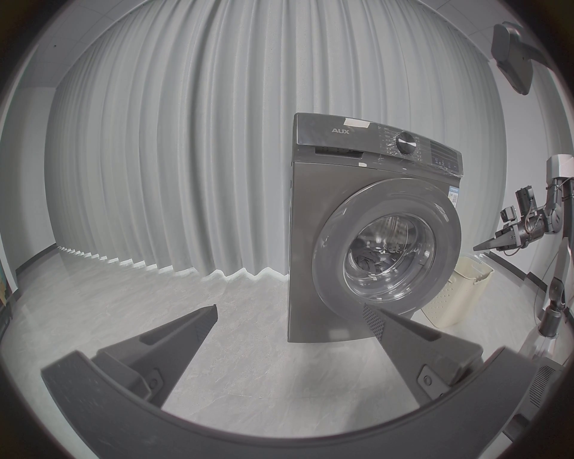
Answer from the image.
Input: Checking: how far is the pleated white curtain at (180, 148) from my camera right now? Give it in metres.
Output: approx. 0.749 metres
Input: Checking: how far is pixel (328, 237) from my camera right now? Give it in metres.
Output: approx. 0.381 metres
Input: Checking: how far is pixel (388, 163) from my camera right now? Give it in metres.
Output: approx. 0.339 metres
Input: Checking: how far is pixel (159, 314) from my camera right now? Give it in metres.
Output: approx. 0.658 metres
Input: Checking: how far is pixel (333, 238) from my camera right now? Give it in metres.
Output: approx. 0.381 metres
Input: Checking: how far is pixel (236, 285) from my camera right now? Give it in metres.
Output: approx. 0.974 metres
